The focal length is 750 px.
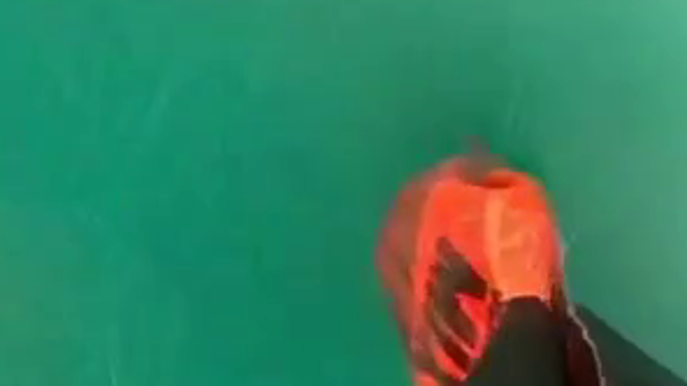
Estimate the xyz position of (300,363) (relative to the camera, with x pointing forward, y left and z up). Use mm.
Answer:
(238, 12, -53)

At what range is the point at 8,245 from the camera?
26.3cm

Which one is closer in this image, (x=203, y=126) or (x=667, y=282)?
(x=667, y=282)

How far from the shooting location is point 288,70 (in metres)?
0.21

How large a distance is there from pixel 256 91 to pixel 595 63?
92 mm

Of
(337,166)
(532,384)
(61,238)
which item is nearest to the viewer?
(532,384)

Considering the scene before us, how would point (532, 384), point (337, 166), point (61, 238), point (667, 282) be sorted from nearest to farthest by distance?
point (532, 384), point (667, 282), point (337, 166), point (61, 238)

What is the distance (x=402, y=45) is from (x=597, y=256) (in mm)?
76

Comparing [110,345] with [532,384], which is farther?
[110,345]

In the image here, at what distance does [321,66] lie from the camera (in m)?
0.21

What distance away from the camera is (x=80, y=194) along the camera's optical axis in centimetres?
24.7

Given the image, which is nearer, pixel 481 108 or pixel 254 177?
pixel 481 108

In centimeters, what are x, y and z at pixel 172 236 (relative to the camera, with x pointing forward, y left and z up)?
(24.0, 5.0, -1.3)

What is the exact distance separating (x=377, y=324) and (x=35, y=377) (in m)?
0.13

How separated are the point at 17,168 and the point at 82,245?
30mm

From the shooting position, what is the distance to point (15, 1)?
234 mm

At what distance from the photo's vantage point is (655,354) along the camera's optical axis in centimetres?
19.7

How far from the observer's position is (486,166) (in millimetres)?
198

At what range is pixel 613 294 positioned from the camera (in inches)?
7.71

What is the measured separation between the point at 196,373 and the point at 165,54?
0.332 feet

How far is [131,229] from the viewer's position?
0.802 feet

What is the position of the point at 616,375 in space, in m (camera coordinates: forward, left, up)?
(0.076, -0.029, -0.019)
